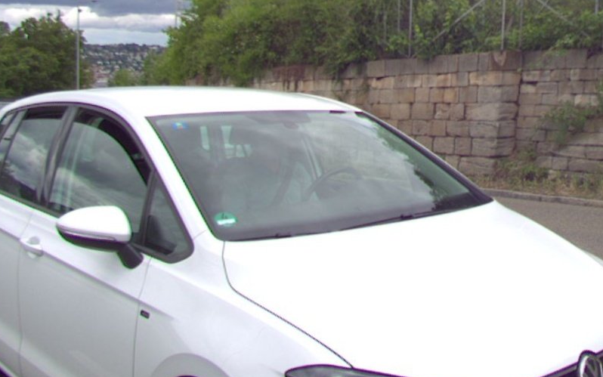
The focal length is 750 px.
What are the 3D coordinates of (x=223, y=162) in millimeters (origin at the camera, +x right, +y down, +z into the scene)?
(-505, -181, 5289)

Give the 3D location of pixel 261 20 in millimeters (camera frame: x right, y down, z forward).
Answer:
(-1042, -4338, 20076)

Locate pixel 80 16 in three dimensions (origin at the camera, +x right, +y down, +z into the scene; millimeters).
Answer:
(-20700, -16153, 75363)

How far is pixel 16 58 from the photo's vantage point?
242 ft

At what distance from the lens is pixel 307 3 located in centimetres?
1720

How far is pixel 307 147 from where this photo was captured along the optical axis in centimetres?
443

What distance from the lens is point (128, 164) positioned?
4956mm

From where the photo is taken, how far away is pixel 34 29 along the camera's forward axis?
75.6m

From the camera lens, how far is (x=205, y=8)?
25905 millimetres

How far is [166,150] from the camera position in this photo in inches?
197

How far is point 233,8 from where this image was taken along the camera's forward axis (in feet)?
76.1

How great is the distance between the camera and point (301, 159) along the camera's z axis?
171 inches
